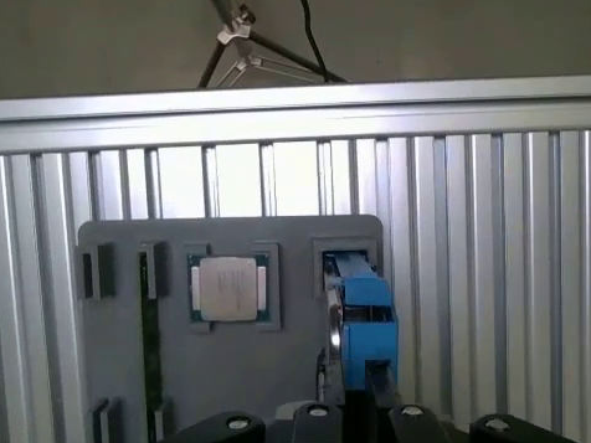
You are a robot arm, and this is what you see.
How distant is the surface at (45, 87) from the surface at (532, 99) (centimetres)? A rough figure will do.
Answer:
about 113 centimetres
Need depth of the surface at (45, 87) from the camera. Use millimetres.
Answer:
about 1150 millimetres
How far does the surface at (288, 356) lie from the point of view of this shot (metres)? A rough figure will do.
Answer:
about 0.33 metres
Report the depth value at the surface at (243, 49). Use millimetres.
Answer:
about 980 millimetres
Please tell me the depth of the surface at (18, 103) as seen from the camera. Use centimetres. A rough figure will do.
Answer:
about 34 centimetres
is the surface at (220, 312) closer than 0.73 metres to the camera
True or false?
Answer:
true
